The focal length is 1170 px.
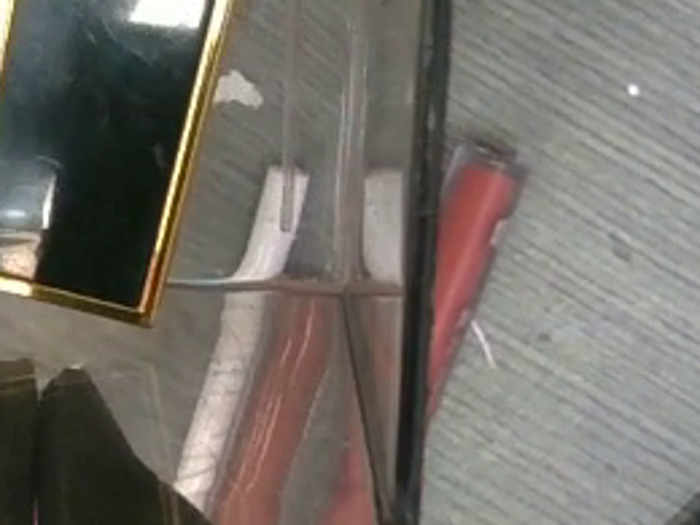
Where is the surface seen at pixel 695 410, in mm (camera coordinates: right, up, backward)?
(59, -27, -230)

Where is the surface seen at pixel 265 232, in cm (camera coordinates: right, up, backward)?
(-1.6, 0.5, -21.6)

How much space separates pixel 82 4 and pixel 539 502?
152mm

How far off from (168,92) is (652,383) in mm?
139

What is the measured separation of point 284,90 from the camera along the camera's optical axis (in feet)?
0.696

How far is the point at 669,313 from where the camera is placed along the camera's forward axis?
0.225 metres

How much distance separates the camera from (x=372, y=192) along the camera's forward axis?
0.215 m

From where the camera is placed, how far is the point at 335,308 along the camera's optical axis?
0.218 metres

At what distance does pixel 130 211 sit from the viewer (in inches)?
4.63

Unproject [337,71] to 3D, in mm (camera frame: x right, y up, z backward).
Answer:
(-3, 34, -212)

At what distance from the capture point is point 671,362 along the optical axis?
22.7 centimetres

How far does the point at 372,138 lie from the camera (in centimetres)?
21.4

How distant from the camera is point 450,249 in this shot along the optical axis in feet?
0.716

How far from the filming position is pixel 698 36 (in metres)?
0.214
